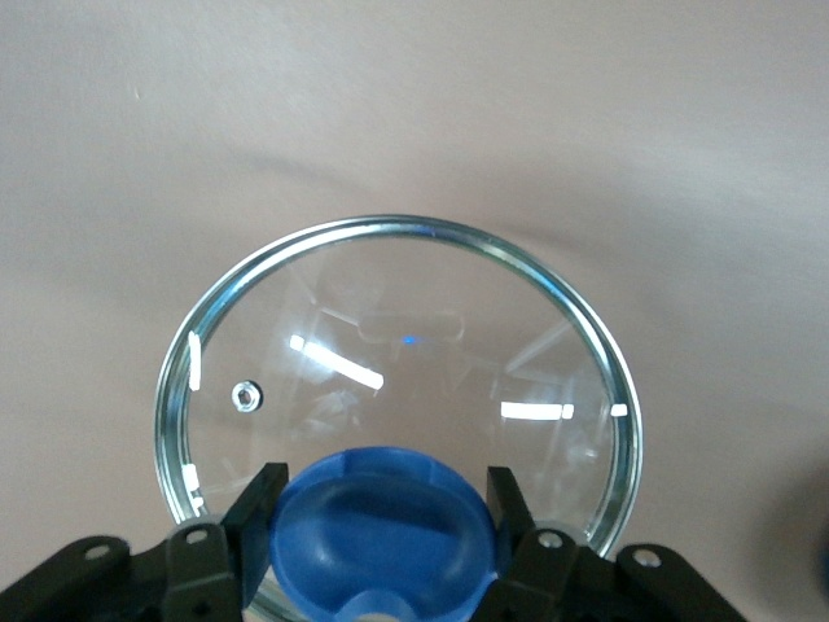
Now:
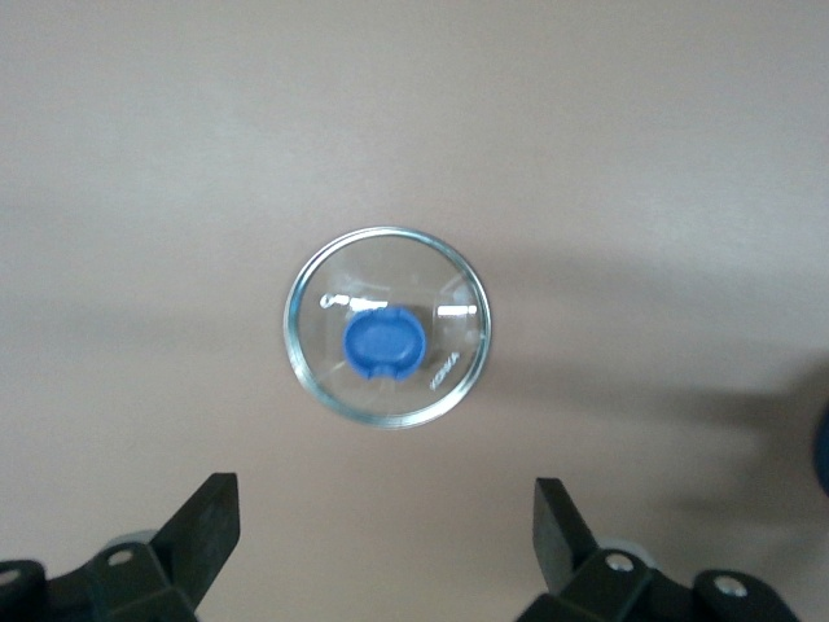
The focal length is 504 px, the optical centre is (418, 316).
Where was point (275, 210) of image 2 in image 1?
[154, 122]
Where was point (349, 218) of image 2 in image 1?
[264, 151]
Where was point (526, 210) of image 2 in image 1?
[529, 180]
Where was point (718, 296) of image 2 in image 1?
[771, 343]
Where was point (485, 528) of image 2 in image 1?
hidden
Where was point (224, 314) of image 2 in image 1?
[78, 263]
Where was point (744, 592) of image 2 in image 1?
on the gripper
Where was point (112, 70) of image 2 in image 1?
out of view
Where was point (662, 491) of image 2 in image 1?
hidden
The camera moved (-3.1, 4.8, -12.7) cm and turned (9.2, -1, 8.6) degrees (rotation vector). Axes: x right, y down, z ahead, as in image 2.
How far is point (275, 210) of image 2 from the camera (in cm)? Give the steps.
In image 1: (154, 122)
Lens distortion: small
Corrected for the turn = (154, 122) rotated by (-9.2, 1, -8.6) degrees = (157, 249)
Shift in x = 157 − 275 = -118 px
Pixels from centre = 157 − 418 = -261 px
Depth = (focal length × move right − pixels from centre × move ahead) ÷ shift = (504 × (-3.1) − (-261) × (-12.7)) ÷ (-118) = (-1562.4 − 3314.7) ÷ (-118) = -4877.1 ÷ (-118) = 41.3 cm
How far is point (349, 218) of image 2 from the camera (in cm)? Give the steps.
In image 1: (264, 151)
Lens distortion: small
Corrected for the turn = (264, 151) rotated by (-9.2, 1, -8.6) degrees = (263, 260)
Shift in x = 263 − 349 = -86 px
Pixels from centre = 263 − 418 = -155 px
Depth = (focal length × move right − pixels from centre × move ahead) ÷ shift = (504 × (-3.1) − (-155) × (-12.7)) ÷ (-86) = (-1562.4 − 1968.5) ÷ (-86) = -3530.9 ÷ (-86) = 41.1 cm
